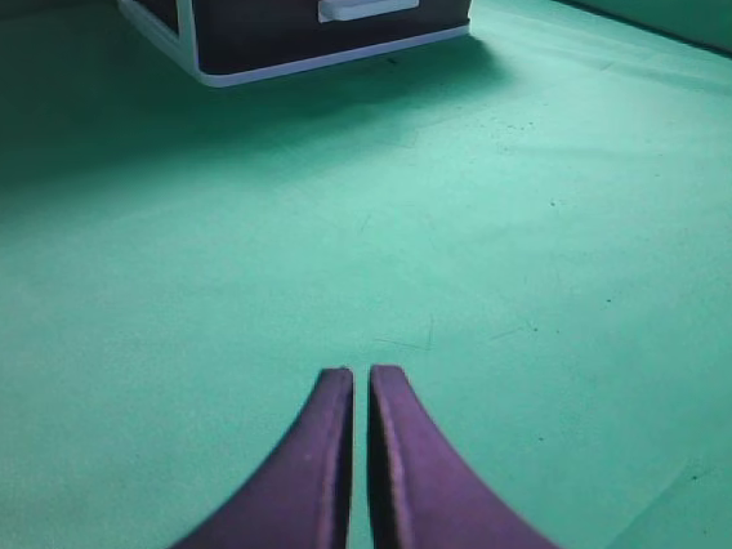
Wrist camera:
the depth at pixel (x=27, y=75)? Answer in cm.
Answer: 55.3 cm
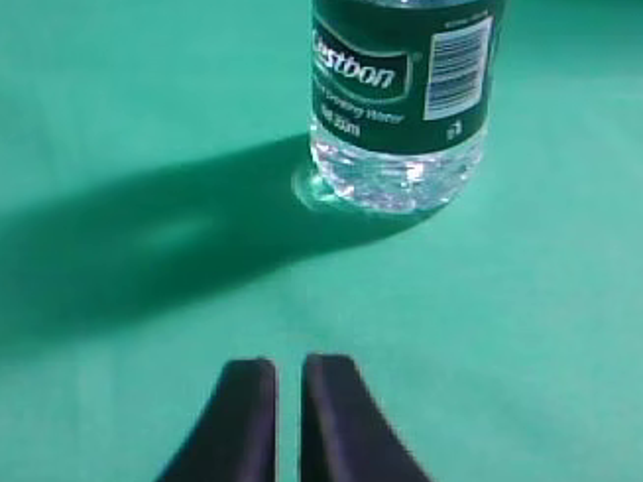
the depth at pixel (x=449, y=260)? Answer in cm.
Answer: 31.5 cm
